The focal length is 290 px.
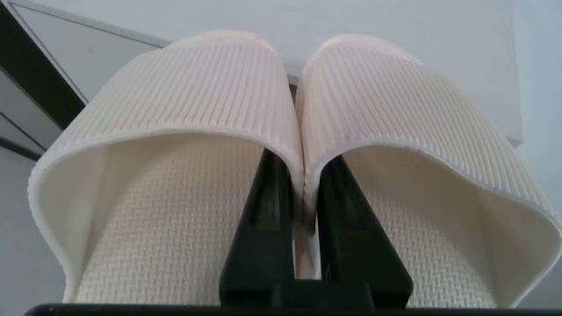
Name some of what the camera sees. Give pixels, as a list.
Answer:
- cream slippers (176, 123)

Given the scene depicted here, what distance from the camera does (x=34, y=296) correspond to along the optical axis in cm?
94.1
